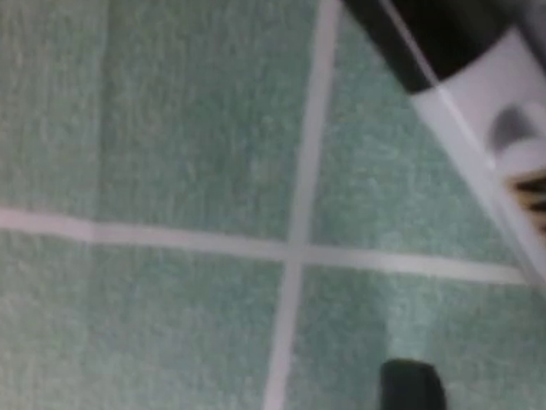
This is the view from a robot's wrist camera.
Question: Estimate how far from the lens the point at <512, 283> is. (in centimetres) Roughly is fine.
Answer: I'd say 11 cm.

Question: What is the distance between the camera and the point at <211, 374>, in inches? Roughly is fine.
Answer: Looks like 5 in.

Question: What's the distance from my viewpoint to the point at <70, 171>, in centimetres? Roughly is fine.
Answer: The camera is 11 cm from the point at <70, 171>.

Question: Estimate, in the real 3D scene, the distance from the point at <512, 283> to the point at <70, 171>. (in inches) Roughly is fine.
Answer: It's about 2 in.

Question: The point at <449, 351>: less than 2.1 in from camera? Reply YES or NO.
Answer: NO

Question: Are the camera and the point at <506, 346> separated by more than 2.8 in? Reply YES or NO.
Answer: YES

